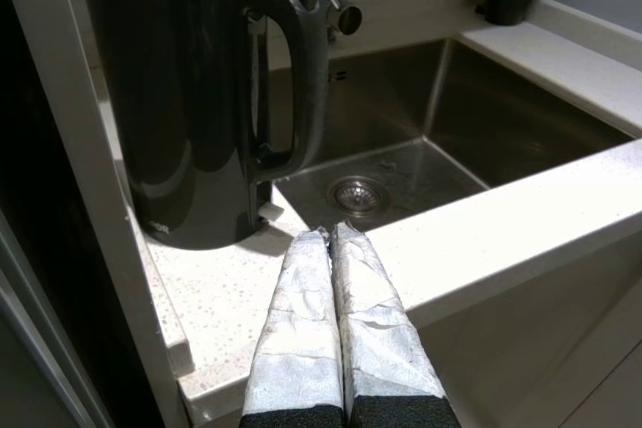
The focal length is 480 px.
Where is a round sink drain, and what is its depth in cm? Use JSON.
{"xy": [358, 195], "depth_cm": 87.6}
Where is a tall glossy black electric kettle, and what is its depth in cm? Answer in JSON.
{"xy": [181, 46], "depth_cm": 32.1}
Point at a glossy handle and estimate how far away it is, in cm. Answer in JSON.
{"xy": [308, 26], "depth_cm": 30.2}
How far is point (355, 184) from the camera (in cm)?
89.9
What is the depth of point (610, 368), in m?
0.818
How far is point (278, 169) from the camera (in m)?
0.392
